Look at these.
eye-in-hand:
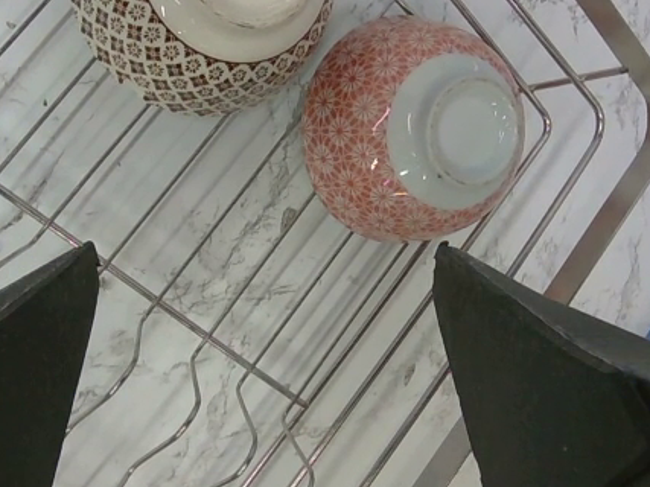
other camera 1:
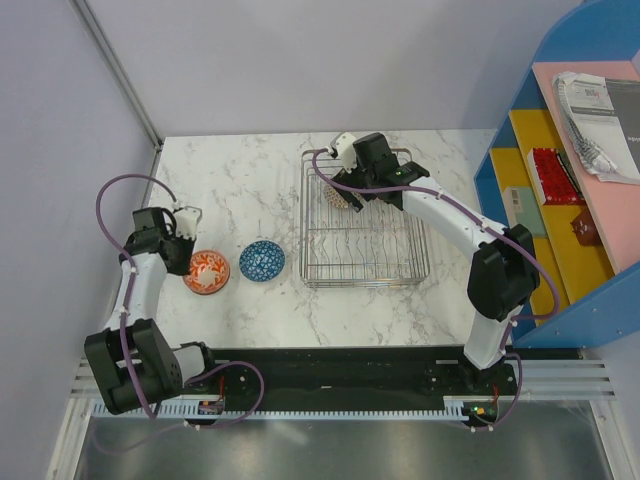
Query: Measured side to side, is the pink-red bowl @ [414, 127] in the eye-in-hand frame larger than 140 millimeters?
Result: No
